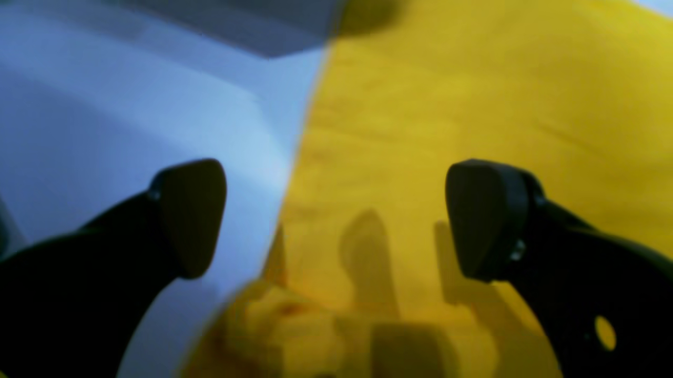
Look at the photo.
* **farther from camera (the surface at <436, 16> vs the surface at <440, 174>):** the surface at <436, 16>
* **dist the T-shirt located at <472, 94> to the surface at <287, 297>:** 18.3 centimetres
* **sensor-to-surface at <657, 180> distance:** 17.2 centimetres
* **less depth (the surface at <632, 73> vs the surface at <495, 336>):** the surface at <495, 336>
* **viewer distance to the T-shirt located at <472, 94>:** 19.9 centimetres
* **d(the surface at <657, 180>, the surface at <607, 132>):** 4.0 centimetres
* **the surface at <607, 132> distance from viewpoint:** 18.3 centimetres
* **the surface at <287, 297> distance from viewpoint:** 17.2 centimetres
